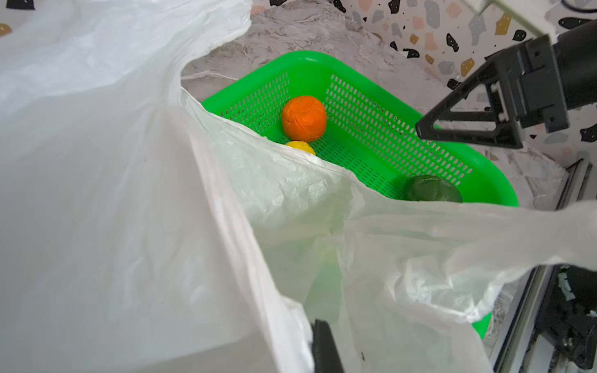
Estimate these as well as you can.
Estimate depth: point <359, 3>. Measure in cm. Roughly 71.0 cm.
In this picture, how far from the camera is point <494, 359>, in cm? I'd say 32.5 cm.
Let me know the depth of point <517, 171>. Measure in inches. Maybe 19.5 in.
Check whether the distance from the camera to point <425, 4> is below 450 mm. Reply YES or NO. NO.
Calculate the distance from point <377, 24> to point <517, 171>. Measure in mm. 478 mm or so.
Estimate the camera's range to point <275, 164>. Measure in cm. Its depth is about 22.4 cm.
